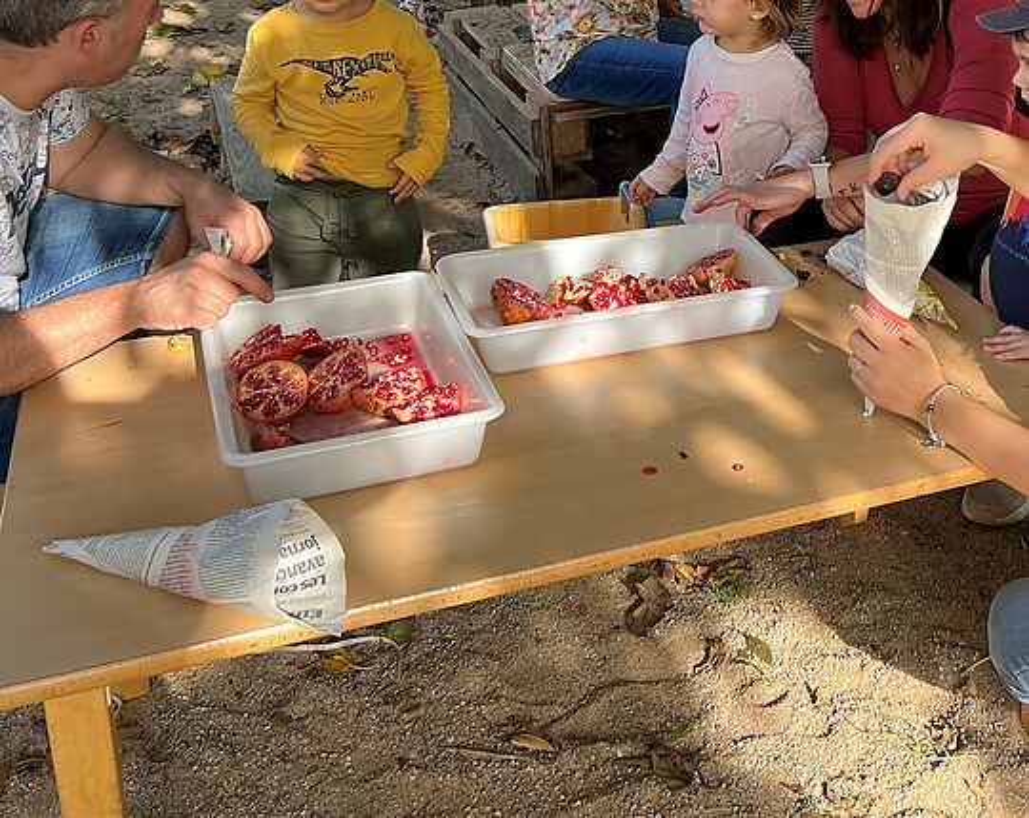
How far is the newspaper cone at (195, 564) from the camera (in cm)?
143.5
